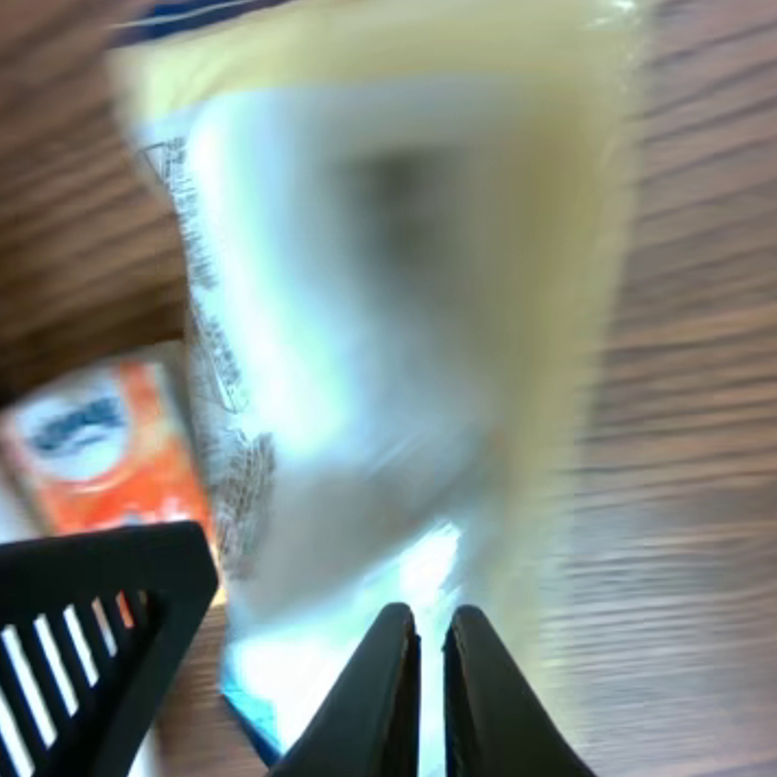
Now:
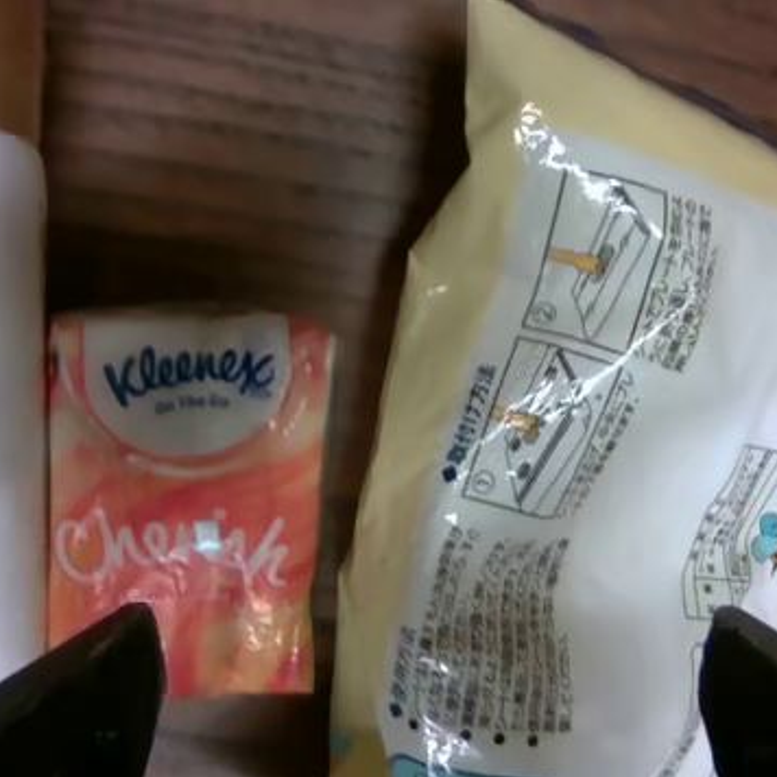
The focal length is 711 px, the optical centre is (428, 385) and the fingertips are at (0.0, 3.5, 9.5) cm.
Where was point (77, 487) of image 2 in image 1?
[55, 514]
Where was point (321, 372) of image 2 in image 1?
[150, 392]
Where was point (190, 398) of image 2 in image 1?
[82, 441]
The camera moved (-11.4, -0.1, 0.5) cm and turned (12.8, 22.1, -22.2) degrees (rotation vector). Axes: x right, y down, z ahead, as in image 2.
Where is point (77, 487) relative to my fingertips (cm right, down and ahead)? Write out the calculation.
Same point in image 1: (55, 514)
Lens distortion: small
Corrected for the turn = (55, 514) rotated by (-12.8, -22.1, 22.2) degrees = (-522, 477)
Parallax in x = -522 - 77 = -599 px
Pixels from centre = -522 - 428 = -950 px
Depth = (focal length * move right - pixels from centre * move ahead) / parallax = (711 * (-11.4) - (-950) * 0.5) / (-599) = (-8105.4 - (-475)) / (-599) = -7630.4 / (-599) = 12.7 cm
Right of the camera = (x - centre x) * depth / focal length = (77 - 428) * 12.7 / 711 = -6.3 cm
Down from the camera = (y - centre y) * depth / focal length = (487 - 385) * 12.7 / 711 = 1.8 cm
Offset = (right, down, depth) - fingertips = (-6.3, 1.8, 12.7) - (0.0, 3.5, 9.5) = (-6.3, -1.7, 3.2) cm
Between the fingers? no
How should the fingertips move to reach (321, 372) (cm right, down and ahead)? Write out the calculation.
Same point in image 1: (150, 392)
Lens distortion: small
Corrected for the turn = (150, 392) rotated by (-12.8, -22.1, 22.2) degrees = (-254, 374)
Parallax in x = -254 - 321 = -575 px
Pixels from centre = -254 - 428 = -682 px
Depth = (focal length * move right - pixels from centre * move ahead) / parallax = (711 * (-11.4) - (-682) * 0.5) / (-575) = (-8105.4 - (-341)) / (-575) = -7764.4 / (-575) = 13.5 cm
Right of the camera = (x - centre x) * depth / focal length = (321 - 428) * 13.5 / 711 = -2.0 cm
Down from the camera = (y - centre y) * depth / focal length = (372 - 385) * 13.5 / 711 = -0.2 cm
Offset = (right, down, depth) - fingertips = (-2.0, -0.2, 13.5) - (0.0, 3.5, 9.5) = (-2.0, -3.7, 4.0) cm
Between the fingers? no
